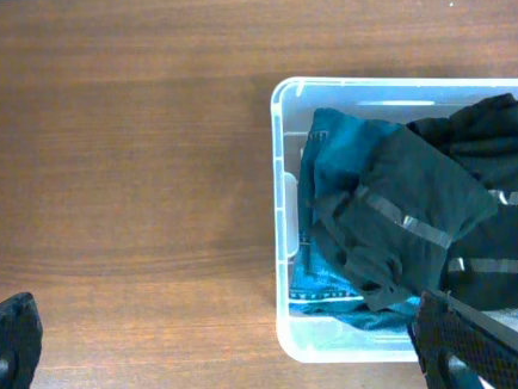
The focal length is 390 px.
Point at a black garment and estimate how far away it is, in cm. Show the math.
Pixel: (388, 227)
Edge pixels: (343, 274), (459, 167)
Size in the image = sqrt((459 - 343)**2 + (274 - 167)**2) = 158 px
Actual size ~ 15.0 cm
Distance = focal length * actual size / size in the image = 390 * 15.0 / 158 = 37.0 cm
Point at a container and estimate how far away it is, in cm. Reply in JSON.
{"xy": [395, 100], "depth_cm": 43.8}
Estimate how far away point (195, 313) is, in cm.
48.3
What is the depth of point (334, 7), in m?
0.577
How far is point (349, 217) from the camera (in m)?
0.378
